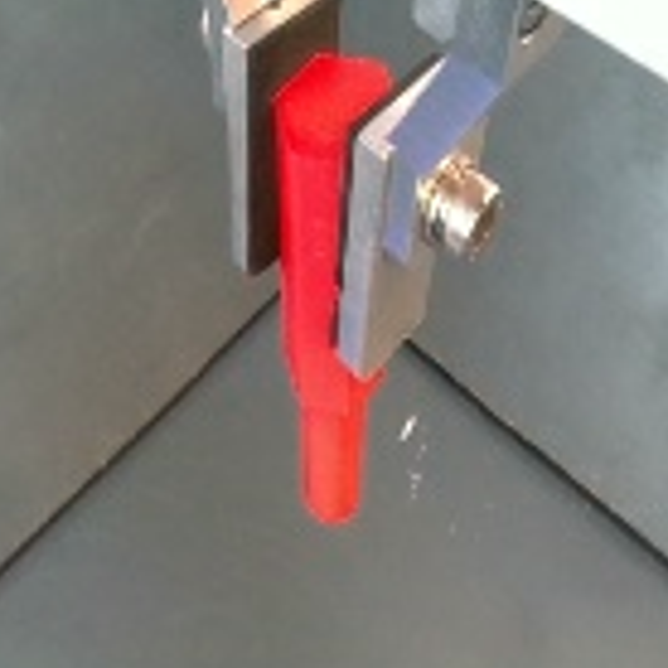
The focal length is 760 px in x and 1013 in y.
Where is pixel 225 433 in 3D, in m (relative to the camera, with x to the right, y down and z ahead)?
(-0.068, 0.046, 0.465)

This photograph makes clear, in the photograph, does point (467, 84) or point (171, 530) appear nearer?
point (467, 84)

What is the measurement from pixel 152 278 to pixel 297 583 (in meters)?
0.166

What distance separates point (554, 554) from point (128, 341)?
265mm

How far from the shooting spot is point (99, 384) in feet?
1.447

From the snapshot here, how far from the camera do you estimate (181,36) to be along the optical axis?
480 mm

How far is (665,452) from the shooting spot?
1.402 ft

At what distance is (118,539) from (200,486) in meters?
0.053

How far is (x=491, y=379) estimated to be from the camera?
477mm

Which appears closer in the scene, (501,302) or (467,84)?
(467,84)

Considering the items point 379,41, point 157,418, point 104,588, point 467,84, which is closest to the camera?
point 467,84

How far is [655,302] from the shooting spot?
429mm

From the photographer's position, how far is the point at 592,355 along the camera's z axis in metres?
0.448

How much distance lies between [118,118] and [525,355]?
0.873ft

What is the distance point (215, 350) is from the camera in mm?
490

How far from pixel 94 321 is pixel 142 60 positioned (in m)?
0.124

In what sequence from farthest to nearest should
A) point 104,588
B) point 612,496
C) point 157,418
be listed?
point 157,418 → point 612,496 → point 104,588

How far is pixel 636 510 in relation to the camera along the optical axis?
1.411 ft

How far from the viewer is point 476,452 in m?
0.465

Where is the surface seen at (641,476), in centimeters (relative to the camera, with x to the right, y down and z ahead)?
(17.1, 6.1, 43.2)

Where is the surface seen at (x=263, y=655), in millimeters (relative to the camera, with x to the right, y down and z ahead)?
(-37, 128, 390)

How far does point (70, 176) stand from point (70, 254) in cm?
3.4
